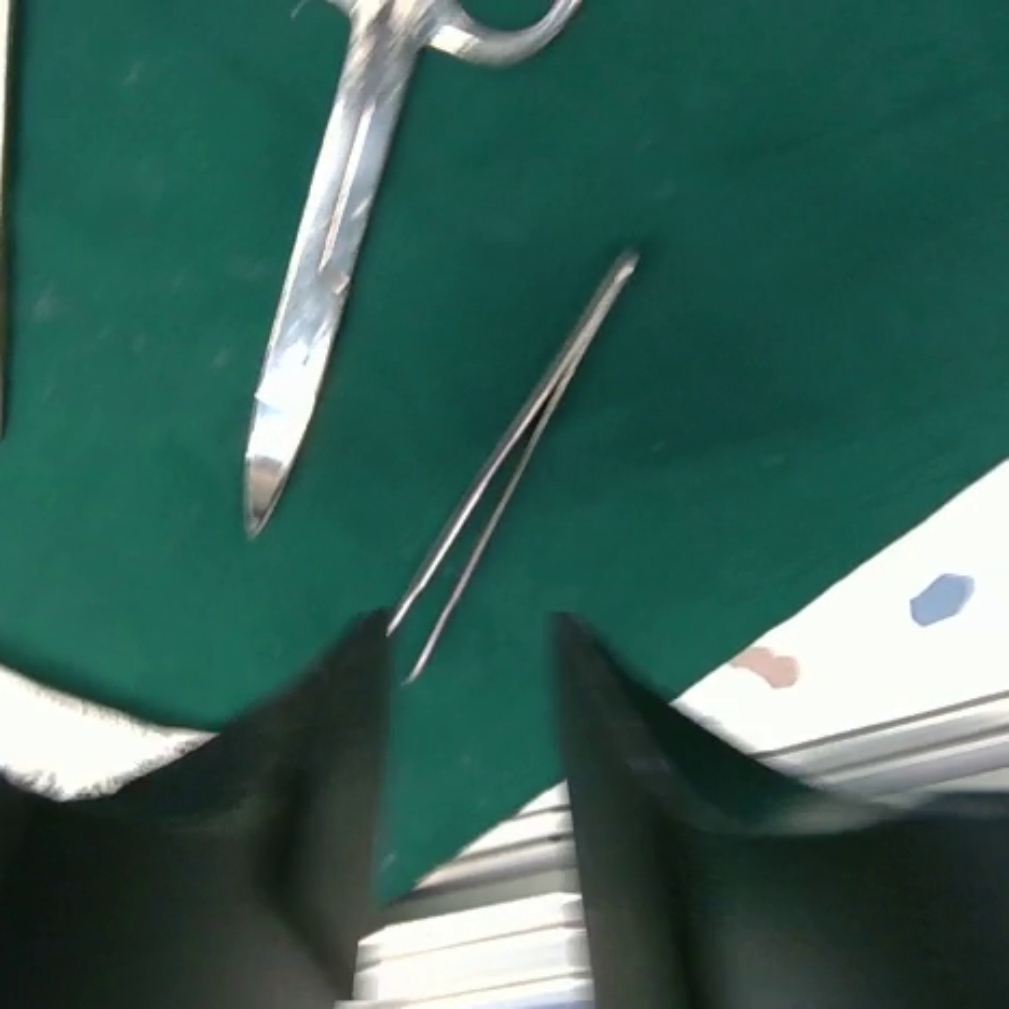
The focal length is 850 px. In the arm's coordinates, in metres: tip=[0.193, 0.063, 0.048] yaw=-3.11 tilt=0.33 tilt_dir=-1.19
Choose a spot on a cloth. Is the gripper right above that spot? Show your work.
Cloth: at (885, 203)
Where the gripper would land: (493, 521)
Gap right in the image ≈ 0.064 m
Gap up in the image ≈ 0.067 m
Image right, in the arm's axes = (cos(yaw), sin(yaw)) = (cos(-3.11), sin(-3.11)) = (-1.000, -0.032)
Image up, in the arm's axes = (-sin(yaw), cos(yaw)) = (0.032, -1.000)
Move = gap right * image right + gap up * image up = 0.064 * (-1.000, -0.032) + 0.067 * (0.032, -1.000) = (-0.062, -0.069) m
Target = tip + move = (0.193, 0.063) + (-0.062, -0.069) = (0.131, -0.006) m
Distance to move = sqrt((-0.062)^2 + (-0.069)^2) = 0.093 m
Lined up (within 0.02 m)? 0.093 >= 0.02, so no
